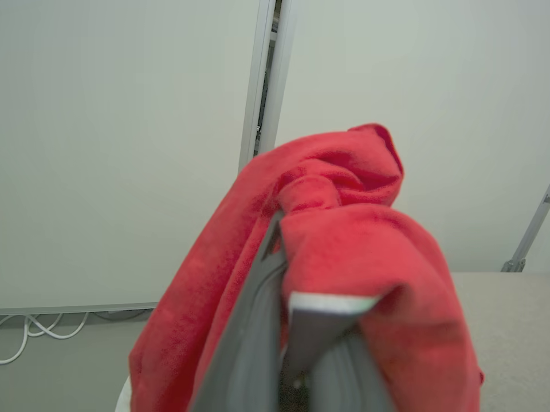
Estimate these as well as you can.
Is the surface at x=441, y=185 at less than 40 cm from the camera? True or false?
False.
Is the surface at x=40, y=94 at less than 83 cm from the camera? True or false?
True.
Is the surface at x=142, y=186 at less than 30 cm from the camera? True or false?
False.
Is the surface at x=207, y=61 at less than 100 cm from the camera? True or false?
True.
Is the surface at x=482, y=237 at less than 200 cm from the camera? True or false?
True.
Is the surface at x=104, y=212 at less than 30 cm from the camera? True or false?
False.
